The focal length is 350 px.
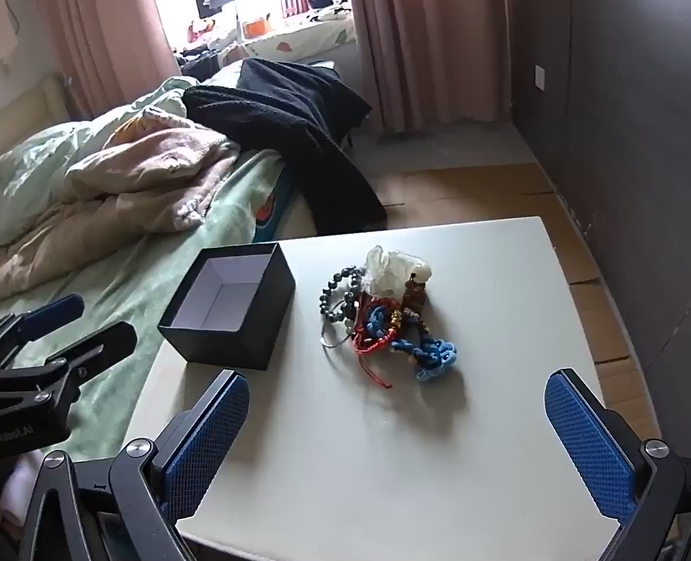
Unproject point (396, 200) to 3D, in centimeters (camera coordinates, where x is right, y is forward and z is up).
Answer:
(18.4, 126.5, 29.4)

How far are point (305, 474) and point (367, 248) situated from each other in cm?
25.7

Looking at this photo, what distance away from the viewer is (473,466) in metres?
0.212

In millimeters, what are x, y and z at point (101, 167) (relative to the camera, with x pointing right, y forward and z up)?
(-508, 568, 220)

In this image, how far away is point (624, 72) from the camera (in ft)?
1.602

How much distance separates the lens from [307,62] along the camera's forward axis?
149.9 centimetres

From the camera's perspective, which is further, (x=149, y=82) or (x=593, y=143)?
(x=149, y=82)

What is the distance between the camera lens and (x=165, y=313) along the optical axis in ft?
1.063

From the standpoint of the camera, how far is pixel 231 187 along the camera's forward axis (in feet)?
2.124

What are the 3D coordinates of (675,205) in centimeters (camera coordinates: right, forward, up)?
(60.0, 42.4, 13.9)

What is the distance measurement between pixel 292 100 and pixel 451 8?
89.1 centimetres

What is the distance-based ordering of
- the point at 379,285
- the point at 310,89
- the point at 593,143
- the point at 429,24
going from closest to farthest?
the point at 379,285 < the point at 593,143 < the point at 310,89 < the point at 429,24

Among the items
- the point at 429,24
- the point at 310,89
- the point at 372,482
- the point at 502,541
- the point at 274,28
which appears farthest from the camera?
the point at 274,28

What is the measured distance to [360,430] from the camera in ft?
0.847

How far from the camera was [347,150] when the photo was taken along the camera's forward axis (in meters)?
1.678

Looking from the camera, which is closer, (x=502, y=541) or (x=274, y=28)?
(x=502, y=541)

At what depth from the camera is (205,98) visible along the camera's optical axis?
28.02 inches

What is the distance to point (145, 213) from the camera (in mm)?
537

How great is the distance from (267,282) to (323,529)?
0.730 feet

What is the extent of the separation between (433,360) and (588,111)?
91.7cm

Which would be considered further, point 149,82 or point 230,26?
point 230,26

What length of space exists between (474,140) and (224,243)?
135.6 cm

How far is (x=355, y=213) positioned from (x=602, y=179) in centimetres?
72.9
